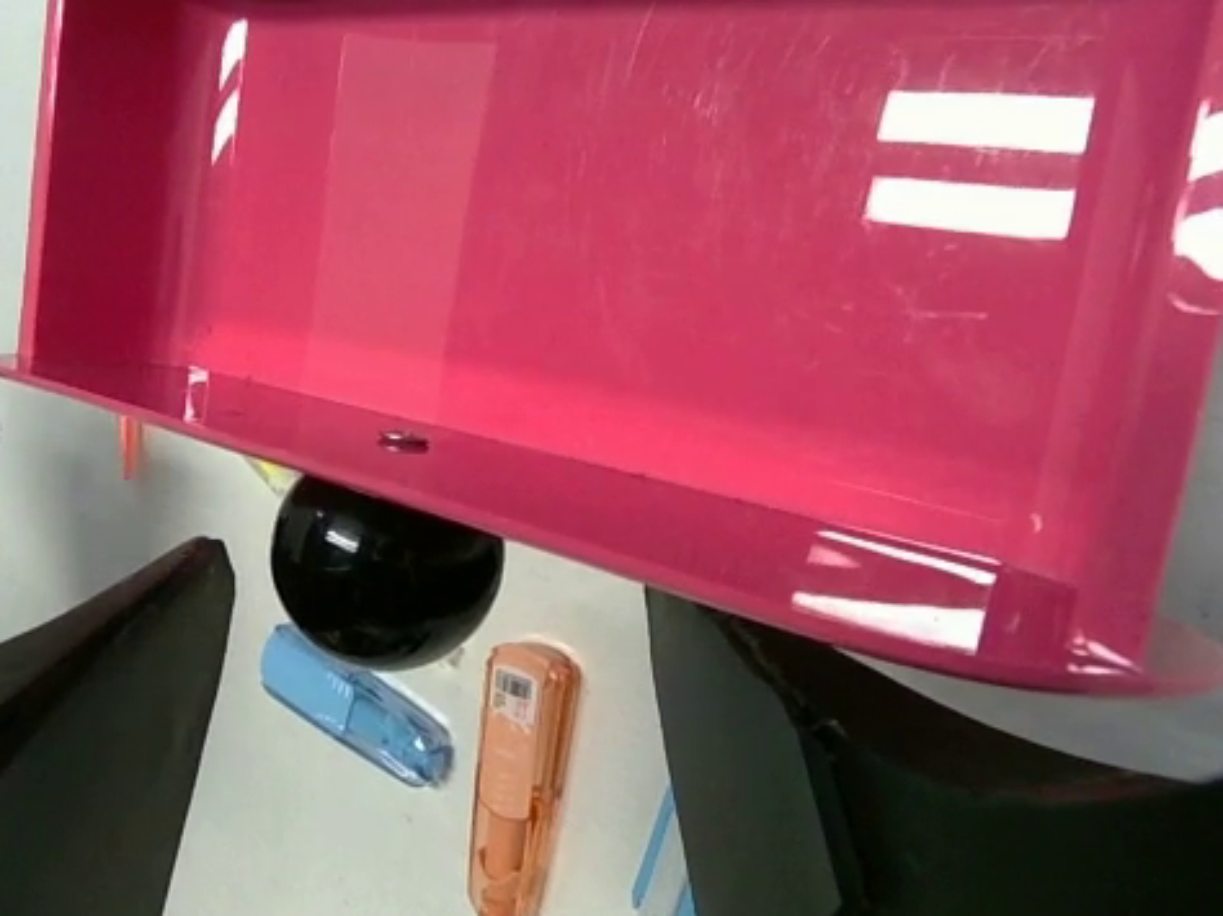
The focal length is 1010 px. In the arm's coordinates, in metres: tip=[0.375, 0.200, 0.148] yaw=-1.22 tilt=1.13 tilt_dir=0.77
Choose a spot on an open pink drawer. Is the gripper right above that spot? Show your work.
Open pink drawer: pixel (636, 207)
Spot straight below the gripper: (437, 566)
Error right in the image ≈ 0.035 m
Error up in the image ≈ 0.047 m
Image right, in the arm's axes = (cos(yaw), sin(yaw)) = (cos(-1.22), sin(-1.22)) = (0.344, -0.939)
Image up, in the arm's axes = (-sin(yaw), cos(yaw)) = (0.939, 0.344)
Move = error right * image right + error up * image up = 0.035 * (0.344, -0.939) + 0.047 * (0.939, 0.344) = (0.056, -0.017) m
Goal = tip + move = (0.375, 0.200) + (0.056, -0.017) = (0.431, 0.183) m
Distance to move = sqrt(0.056^2 + (-0.017)^2) = 0.059 m
Lined up (within 0.02 m)? 0.059 >= 0.02, so no
